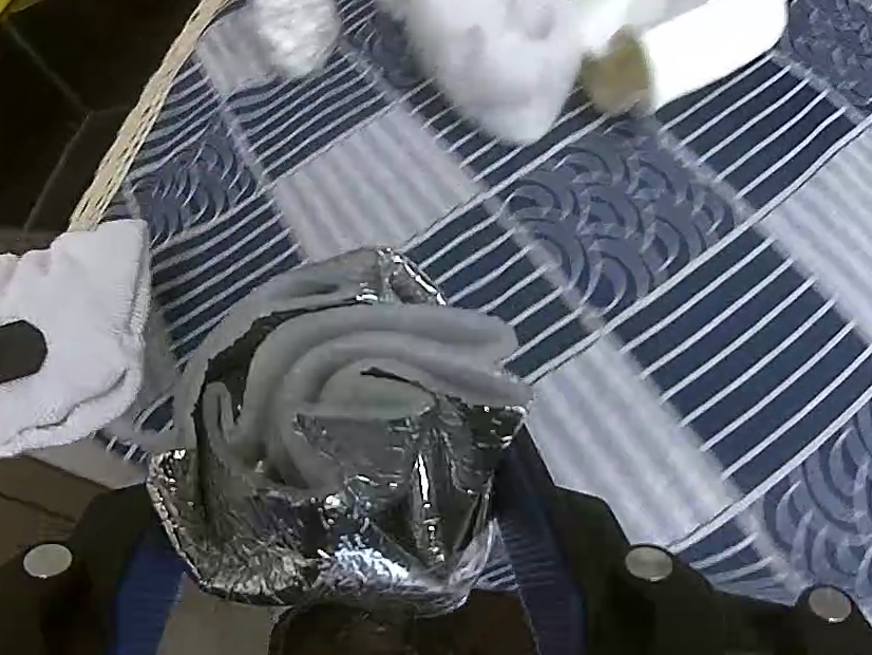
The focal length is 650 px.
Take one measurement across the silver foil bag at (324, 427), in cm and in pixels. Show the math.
Physical size ≈ 5.0 cm
Edge pixels: (178, 389), (493, 472)
Size in the image = √((493 − 178)² + (472 − 389)²) = 326 px
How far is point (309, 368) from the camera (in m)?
0.092
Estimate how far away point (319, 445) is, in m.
0.086
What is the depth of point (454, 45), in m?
0.226
